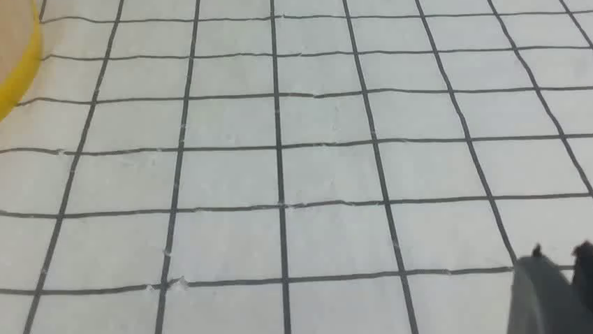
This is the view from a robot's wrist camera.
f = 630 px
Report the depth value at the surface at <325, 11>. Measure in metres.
0.409
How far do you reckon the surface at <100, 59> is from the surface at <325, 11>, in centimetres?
14.5
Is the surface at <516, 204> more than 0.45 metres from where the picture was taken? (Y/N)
N
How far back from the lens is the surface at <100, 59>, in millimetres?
376
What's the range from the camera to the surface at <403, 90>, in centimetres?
35.3
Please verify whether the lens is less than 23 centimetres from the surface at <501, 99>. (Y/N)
N
